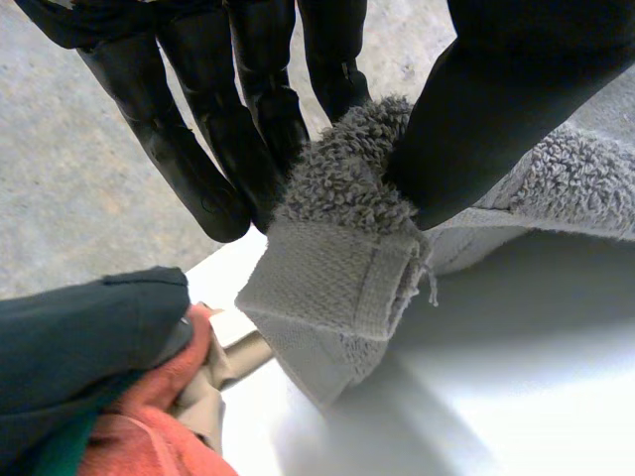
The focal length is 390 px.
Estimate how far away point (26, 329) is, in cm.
18.0
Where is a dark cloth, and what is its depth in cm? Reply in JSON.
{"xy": [73, 341], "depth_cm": 19.4}
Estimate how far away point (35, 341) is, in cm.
18.0
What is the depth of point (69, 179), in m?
0.53
